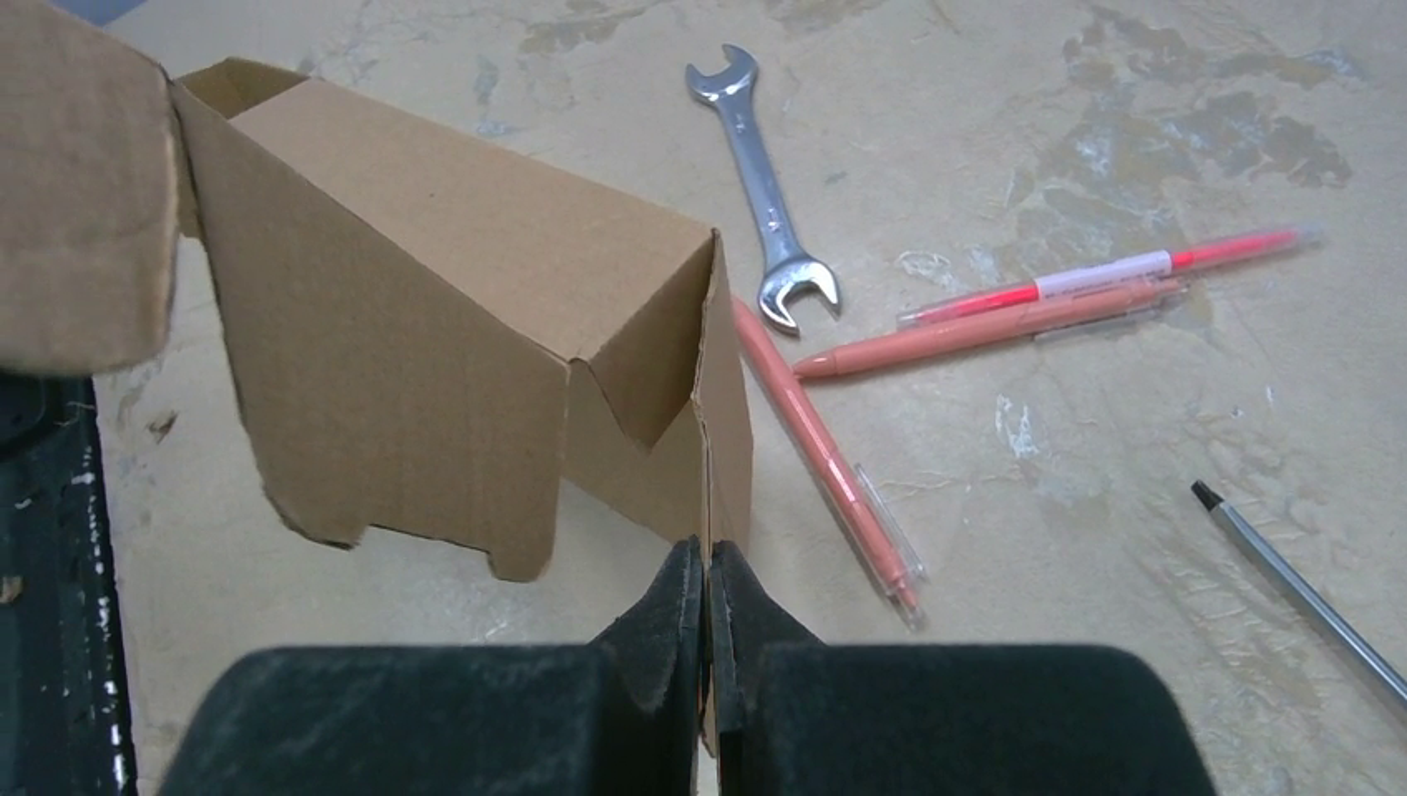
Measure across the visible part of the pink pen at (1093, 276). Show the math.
True size ≈ 15.4 cm
Endpoints: (899, 315), (1318, 232)
Apparent size = sqrt((1318 - 899)^2 + (315 - 232)^2) = 427 px
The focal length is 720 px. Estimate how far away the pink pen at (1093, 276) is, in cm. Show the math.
Depth = focal length * true size / apparent size = 720 * 15.4 / 427 = 26.0 cm
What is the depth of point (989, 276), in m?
0.287
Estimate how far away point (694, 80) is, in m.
0.364
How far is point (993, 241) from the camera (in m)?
0.293
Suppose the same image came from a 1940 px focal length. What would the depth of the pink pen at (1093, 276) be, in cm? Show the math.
Depth = focal length * true size / apparent size = 1940 * 15.4 / 427 = 70.0 cm
